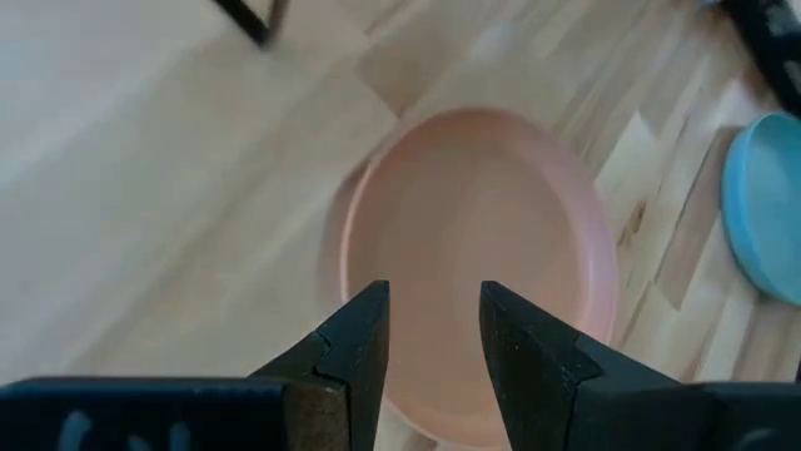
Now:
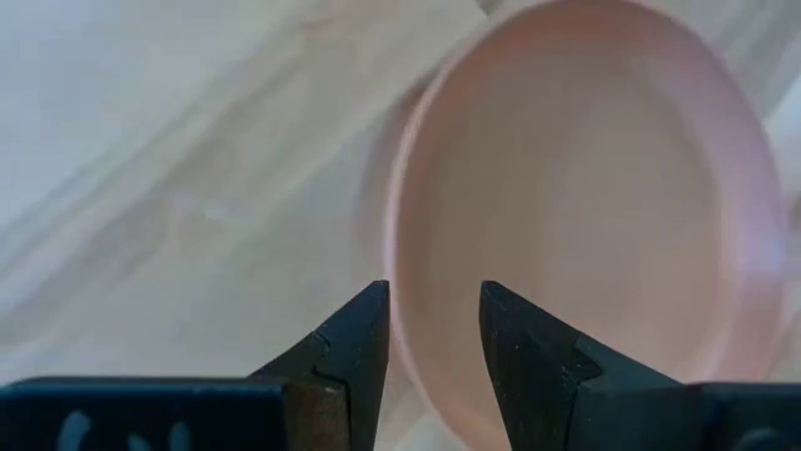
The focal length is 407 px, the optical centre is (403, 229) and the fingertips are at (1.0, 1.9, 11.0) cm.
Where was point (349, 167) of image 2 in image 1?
[309, 240]
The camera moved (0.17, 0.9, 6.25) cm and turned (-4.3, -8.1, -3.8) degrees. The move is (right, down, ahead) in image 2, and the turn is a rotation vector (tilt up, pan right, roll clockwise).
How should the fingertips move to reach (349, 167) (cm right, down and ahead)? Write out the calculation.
In image 1: (309, 240)
Lens distortion: small
Without the rotation = (309, 240) rotated by (4.3, 8.1, 3.8) degrees = (368, 205)
Parallax in y = 205 - 167 = 38 px
Pixels from centre = 205 - 229 = -24 px
Depth = (focal length * move down - pixels from centre * move ahead) / parallax = (407 * 0.9 - (-24) * 6.25) / 38 = (366.3 - (-150)) / 38 = 516.3 / 38 = 13.6 cm
Right of the camera = (x - centre x) * depth / focal length = (349 - 403) * 13.6 / 407 = -1.8 cm
Down from the camera = (y - centre y) * depth / focal length = (167 - 229) * 13.6 / 407 = -2.1 cm
Offset = (right, down, depth) - fingertips = (-1.8, -2.1, 13.6) - (1.0, 1.9, 11.0) = (-2.8, -4.0, 2.6) cm
Would closing now pinch that exact spot? no
